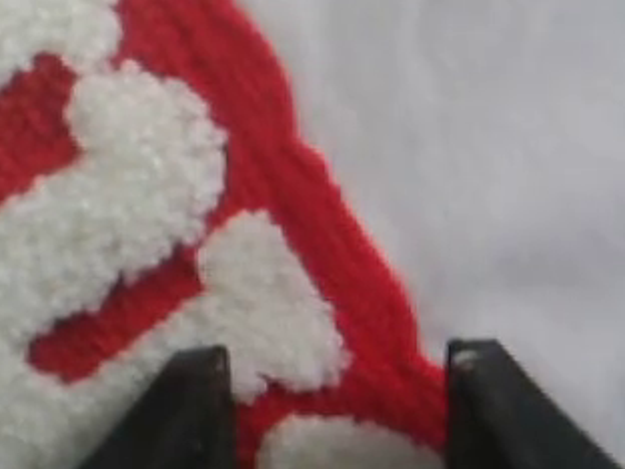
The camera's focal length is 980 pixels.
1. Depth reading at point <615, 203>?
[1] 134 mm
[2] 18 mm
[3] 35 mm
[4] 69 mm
[1]
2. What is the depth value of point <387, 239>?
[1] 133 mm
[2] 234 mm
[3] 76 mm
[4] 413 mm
[1]
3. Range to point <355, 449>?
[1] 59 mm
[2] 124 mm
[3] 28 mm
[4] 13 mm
[2]
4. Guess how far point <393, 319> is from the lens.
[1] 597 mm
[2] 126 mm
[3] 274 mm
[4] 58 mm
[2]
